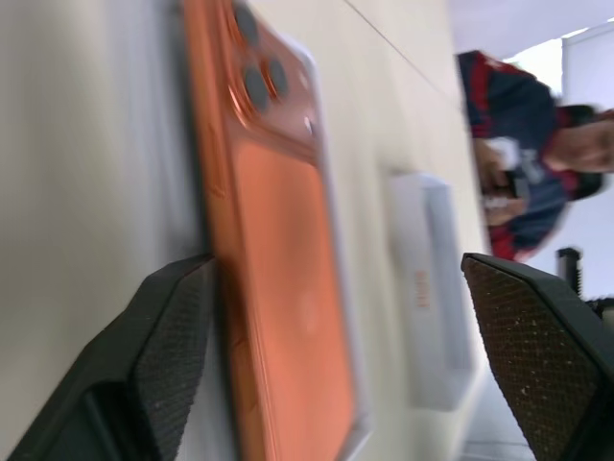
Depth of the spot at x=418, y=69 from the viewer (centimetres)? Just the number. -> 45.4
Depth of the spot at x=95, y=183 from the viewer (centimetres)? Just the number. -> 10.4
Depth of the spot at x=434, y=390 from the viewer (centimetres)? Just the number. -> 31.1
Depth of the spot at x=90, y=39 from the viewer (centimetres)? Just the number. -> 11.0
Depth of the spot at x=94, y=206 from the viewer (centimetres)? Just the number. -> 10.3
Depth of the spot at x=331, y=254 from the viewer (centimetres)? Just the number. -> 16.8
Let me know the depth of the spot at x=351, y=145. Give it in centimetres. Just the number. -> 26.2
